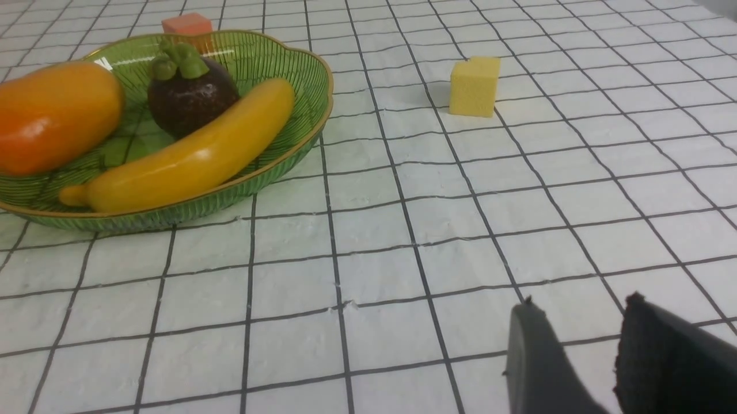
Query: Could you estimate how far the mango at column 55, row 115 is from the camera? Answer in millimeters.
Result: 342 mm
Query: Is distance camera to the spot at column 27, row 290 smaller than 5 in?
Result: nope
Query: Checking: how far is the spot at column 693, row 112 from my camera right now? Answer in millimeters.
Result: 407 mm
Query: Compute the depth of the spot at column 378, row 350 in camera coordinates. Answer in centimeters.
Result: 25.2 cm
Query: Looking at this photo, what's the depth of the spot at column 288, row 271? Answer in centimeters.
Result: 29.4 cm
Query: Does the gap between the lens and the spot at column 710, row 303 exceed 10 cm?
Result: yep
